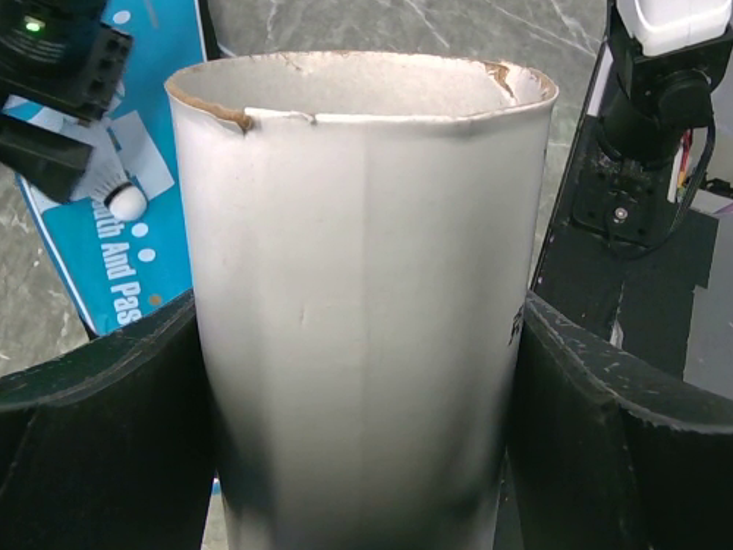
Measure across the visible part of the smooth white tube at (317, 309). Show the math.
True size ≈ 5.5 cm
Endpoints: (197, 309), (519, 309)
Size in the image = 519 − 197 = 322 px
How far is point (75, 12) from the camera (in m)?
0.299
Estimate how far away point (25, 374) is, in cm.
8.1
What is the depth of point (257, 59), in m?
0.119
